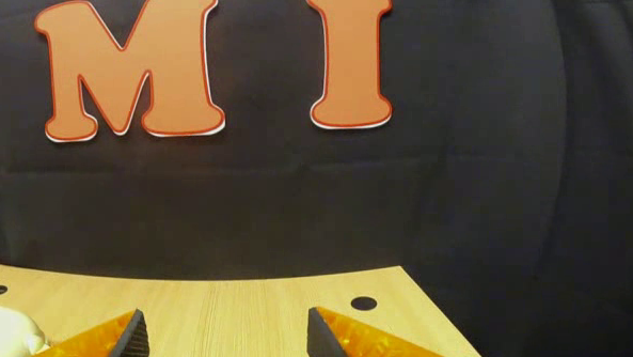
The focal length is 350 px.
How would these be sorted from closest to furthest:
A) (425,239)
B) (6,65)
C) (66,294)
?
1. (6,65)
2. (66,294)
3. (425,239)

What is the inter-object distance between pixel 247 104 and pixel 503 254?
2.447 ft

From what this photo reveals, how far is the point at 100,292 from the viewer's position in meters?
0.614

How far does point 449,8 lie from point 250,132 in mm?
510

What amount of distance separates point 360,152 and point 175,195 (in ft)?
1.227

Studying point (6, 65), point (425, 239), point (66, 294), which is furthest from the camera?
point (425, 239)

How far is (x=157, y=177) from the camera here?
612 mm

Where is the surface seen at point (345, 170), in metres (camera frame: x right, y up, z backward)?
(0.058, 0.017, -0.681)

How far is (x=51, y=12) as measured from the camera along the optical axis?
0.432 metres

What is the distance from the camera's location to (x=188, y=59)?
1.764ft

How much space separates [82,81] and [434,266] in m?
0.918

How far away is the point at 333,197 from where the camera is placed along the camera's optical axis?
2.293ft

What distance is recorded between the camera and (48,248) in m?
0.622

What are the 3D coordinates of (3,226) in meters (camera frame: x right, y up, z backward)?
(-0.733, -0.148, -0.570)

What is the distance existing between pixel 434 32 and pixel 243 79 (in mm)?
399

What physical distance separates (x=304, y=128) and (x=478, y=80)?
1.332 feet

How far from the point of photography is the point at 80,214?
1.996ft

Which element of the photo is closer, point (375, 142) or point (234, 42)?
point (234, 42)

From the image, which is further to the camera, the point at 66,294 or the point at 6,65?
the point at 66,294

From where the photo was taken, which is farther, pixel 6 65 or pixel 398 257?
pixel 398 257

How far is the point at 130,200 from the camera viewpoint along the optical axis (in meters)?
0.619

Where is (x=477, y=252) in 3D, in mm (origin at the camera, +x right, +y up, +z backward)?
(424, -209, -795)

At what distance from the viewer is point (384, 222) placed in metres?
0.748
